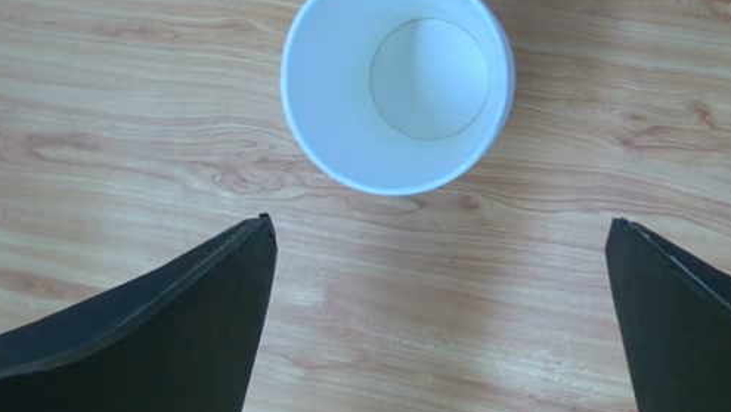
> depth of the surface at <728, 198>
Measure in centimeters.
Close to 33.5 cm.
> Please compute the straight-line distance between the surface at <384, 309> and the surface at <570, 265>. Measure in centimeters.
Straight line: 11.6 cm.
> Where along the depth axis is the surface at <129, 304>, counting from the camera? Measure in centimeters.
Roughly 9.9 cm.
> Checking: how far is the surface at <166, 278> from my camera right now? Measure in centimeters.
It's 11.1 cm away.
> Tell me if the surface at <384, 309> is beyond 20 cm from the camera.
yes
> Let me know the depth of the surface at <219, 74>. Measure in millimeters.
Maybe 398 mm.
